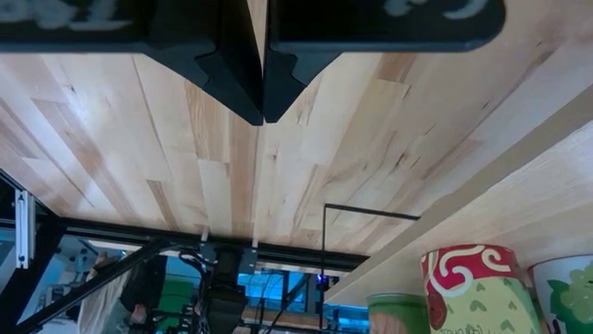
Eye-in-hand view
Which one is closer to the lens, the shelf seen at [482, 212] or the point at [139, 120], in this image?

the shelf seen at [482, 212]

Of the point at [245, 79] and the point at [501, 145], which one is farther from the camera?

the point at [501, 145]

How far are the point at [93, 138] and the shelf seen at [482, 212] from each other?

43.1 cm

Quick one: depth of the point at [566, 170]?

12.0 cm

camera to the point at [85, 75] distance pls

29.7 cm

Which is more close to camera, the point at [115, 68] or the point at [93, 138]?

the point at [115, 68]

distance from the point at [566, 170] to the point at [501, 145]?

25.0 cm

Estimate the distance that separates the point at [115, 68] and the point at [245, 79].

27.2 cm

